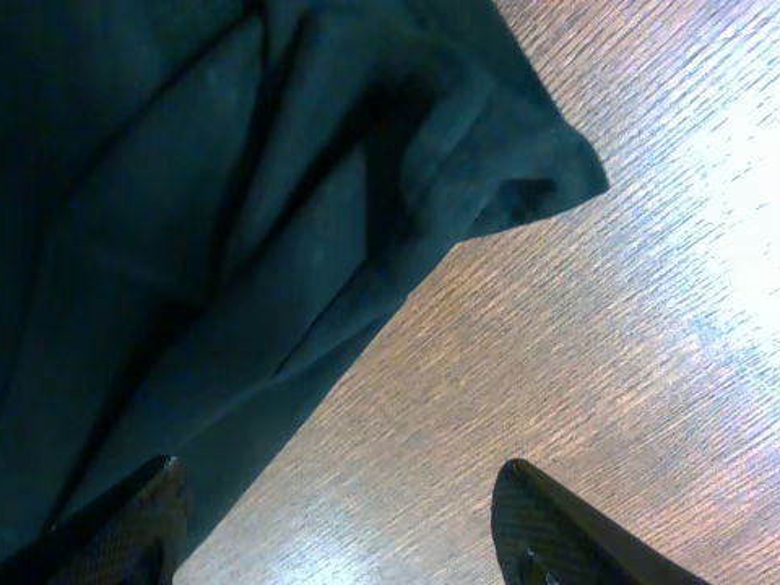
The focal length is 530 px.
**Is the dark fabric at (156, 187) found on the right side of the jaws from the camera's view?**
No.

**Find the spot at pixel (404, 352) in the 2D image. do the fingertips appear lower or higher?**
The fingertips are lower in the 2D image.

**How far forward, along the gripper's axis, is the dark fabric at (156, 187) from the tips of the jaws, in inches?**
Around 4.2 inches forward.

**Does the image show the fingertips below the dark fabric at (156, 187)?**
Yes.

